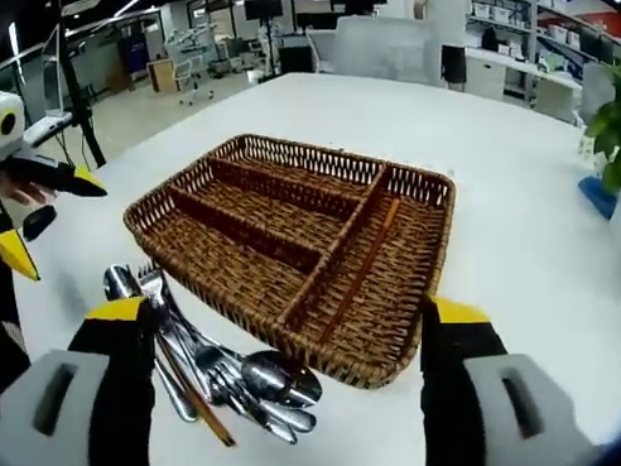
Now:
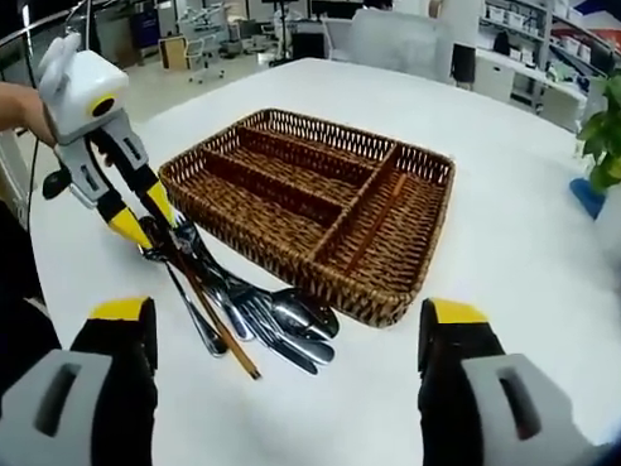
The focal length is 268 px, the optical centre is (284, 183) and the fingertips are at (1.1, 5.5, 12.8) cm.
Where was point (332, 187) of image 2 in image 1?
[314, 223]
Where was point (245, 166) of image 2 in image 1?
[213, 206]
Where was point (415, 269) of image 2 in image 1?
[413, 317]
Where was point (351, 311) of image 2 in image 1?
[334, 375]
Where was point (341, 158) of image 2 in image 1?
[322, 189]
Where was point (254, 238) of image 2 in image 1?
[218, 297]
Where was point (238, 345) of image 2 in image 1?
[209, 410]
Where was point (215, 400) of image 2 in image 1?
out of view
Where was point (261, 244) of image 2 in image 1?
[227, 304]
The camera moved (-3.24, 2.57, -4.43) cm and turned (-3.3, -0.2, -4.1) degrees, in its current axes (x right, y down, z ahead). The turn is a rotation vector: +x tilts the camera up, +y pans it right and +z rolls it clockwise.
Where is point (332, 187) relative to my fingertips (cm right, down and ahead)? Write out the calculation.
Match in image 1: (314, 223)
Lens distortion: small
Corrected for the turn = (314, 223) rotated by (3.3, 0.2, 4.1) degrees = (312, 209)
Disparity in y = 209 − 187 = 22 px
Pixels from centre = 209 − 183 = 26 px
Depth = (focal length × move down − pixels from centre × move ahead) ÷ disparity = (268 × 2.57 − 26 × (-4.43)) ÷ 22 = (688.76 − (-115.18)) ÷ 22 = 803.94 ÷ 22 = 36.5 cm
Right of the camera = (x − centre x) × depth ÷ focal length = (332 − 284) × 36.5 ÷ 268 = 6.5 cm
Down from the camera = (y − centre y) × depth ÷ focal length = (187 − 183) × 36.5 ÷ 268 = 0.5 cm
Offset = (right, down, depth) − fingertips = (6.5, 0.5, 36.5) − (1.1, 5.5, 12.8) = (5.4, -5.0, 23.7) cm
If I closed now, would that point be between the fingertips? no
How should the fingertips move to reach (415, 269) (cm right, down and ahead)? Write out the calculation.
Match in image 1: (413, 317)
Lens distortion: too large to triangulate
Depth by eye ≈ 24.7 cm
Right of the camera ≈ 13.8 cm
Down from the camera ≈ 9.1 cm
Offset = (right, down, depth) − fingertips = (13.8, 9.1, 24.7) − (1.1, 5.5, 12.8) = (12.7, 3.6, 11.9) cm
If I closed now, would that point be between the fingertips? no
